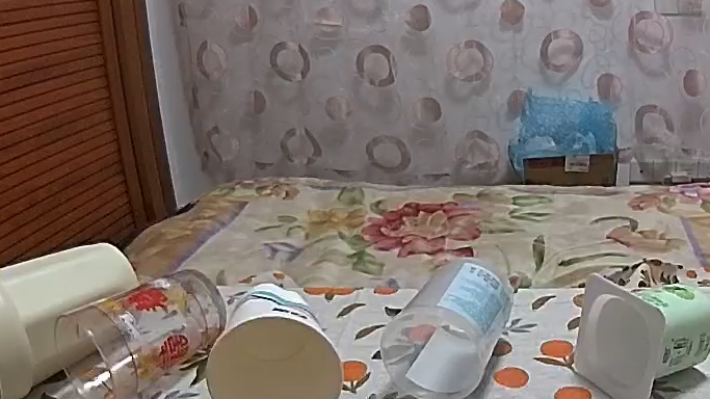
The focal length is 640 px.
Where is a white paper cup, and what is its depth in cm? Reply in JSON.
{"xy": [273, 363], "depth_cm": 32.1}
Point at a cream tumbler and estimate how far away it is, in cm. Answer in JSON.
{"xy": [34, 321], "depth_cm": 35.2}
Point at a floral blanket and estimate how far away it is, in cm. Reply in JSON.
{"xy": [481, 238], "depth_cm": 130.0}
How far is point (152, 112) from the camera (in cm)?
226.3
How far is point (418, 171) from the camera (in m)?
2.34
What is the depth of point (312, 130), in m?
2.35
